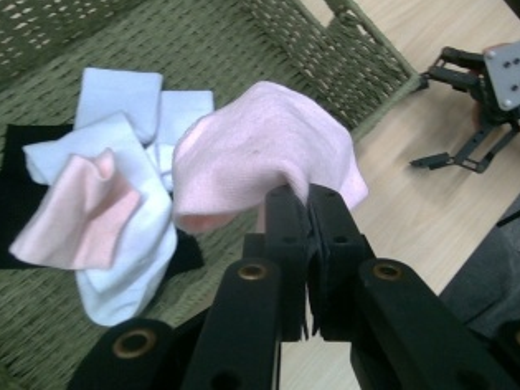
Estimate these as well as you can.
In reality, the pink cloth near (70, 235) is 6 cm wide.
